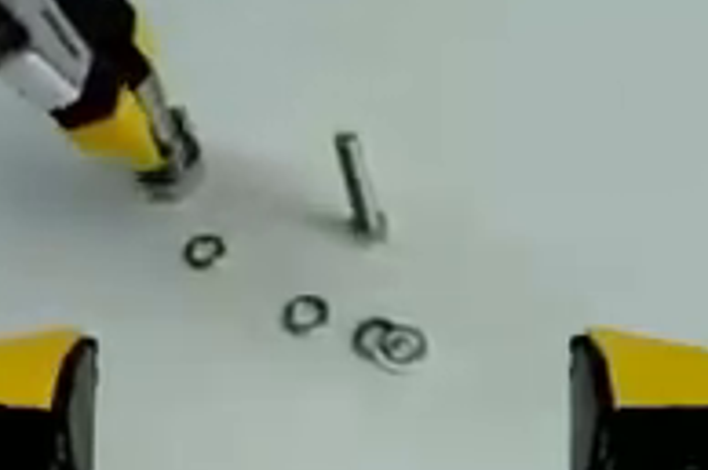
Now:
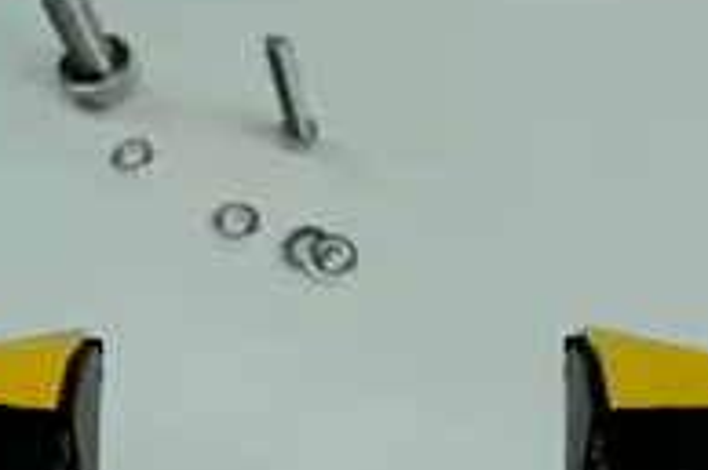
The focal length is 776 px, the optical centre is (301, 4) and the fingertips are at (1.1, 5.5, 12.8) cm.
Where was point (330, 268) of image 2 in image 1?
[398, 357]
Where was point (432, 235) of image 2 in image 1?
[494, 317]
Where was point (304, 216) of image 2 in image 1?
[373, 308]
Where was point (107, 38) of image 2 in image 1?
[177, 133]
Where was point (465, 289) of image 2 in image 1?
[529, 374]
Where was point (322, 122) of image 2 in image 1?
[390, 215]
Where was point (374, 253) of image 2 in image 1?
[440, 340]
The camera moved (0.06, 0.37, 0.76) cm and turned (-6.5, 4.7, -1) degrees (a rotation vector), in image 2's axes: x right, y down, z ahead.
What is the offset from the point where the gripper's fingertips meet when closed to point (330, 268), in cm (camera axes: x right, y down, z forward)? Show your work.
Same point in image 1: (398, 357)
Lens distortion: too large to triangulate
Depth ~ 27.8 cm
Right of the camera ~ 1.1 cm
Down from the camera ~ 9.9 cm
Offset = (right, down, depth) - fingertips = (1.1, 9.9, 27.8) - (1.1, 5.5, 12.8) = (0.0, 4.4, 15.0) cm
Between the fingers? no
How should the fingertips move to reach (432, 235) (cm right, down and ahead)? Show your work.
Same point in image 1: (494, 317)
Lens distortion: too large to triangulate
Depth ~ 28.1 cm
Right of the camera ~ 4.9 cm
Down from the camera ~ 8.7 cm
Offset = (right, down, depth) - fingertips = (4.9, 8.7, 28.1) - (1.1, 5.5, 12.8) = (3.8, 3.2, 15.3) cm
Between the fingers? no
